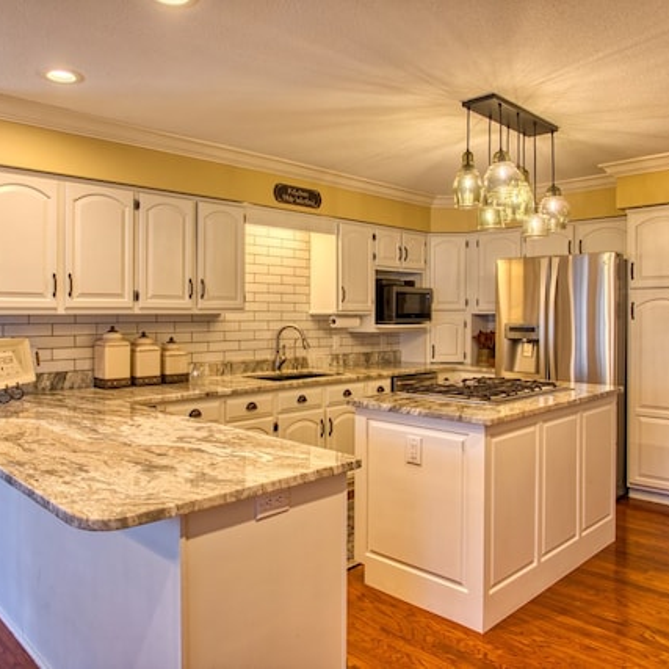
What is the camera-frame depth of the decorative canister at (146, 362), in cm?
381.2
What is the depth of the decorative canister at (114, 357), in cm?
368.8
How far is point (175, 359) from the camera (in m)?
3.967
